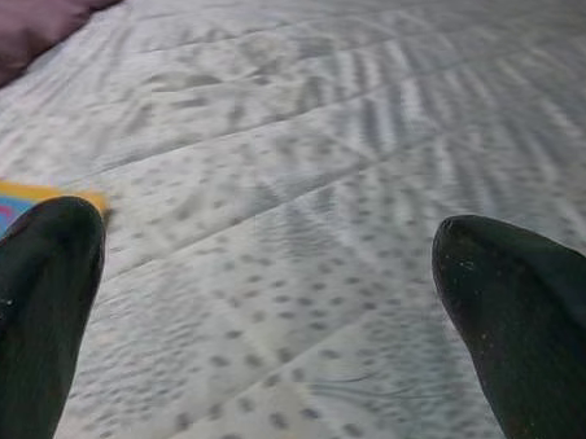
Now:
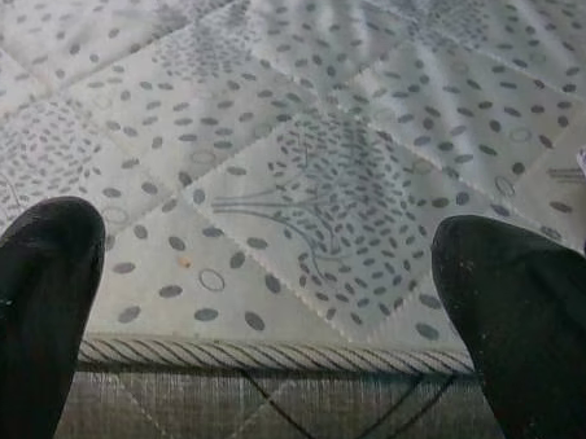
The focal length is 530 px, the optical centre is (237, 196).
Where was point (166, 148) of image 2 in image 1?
[267, 323]
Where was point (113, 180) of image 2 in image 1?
[220, 349]
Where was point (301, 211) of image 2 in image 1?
[390, 403]
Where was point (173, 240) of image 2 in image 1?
[275, 417]
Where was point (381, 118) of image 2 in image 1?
hidden
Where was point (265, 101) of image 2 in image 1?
[353, 288]
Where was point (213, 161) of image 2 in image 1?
[309, 341]
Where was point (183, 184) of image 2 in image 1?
[283, 361]
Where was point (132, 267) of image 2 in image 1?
out of view
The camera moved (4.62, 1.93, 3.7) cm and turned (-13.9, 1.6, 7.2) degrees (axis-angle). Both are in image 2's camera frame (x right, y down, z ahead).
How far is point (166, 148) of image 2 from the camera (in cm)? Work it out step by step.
Match in image 1: (267, 323)
Lens distortion: small
Corrected for the turn = (267, 323) rotated by (13.9, -1.6, -7.2) degrees = (259, 189)
Shift in x = 259 - 166 = 93 px
Pixels from centre = 259 - 237 = 22 px
Depth = (focal length * move right - pixels from centre * move ahead) / shift = (530 * 4.62 - 22 * 3.7) / 93 = (2448.6 - 81.4) / 93 = 2367.2 / 93 = 25.5 cm
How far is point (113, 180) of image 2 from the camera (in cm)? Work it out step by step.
Match in image 1: (220, 349)
Lens distortion: small
Corrected for the turn = (220, 349) rotated by (13.9, -1.6, -7.2) degrees = (217, 219)
Shift in x = 217 - 113 = 104 px
Pixels from centre = 217 - 237 = -20 px
Depth = (focal length * move right - pixels from centre * move ahead) / shift = (530 * 4.62 - (-20) * 3.7) / 104 = (2448.6 - (-74)) / 104 = 2522.6 / 104 = 24.3 cm
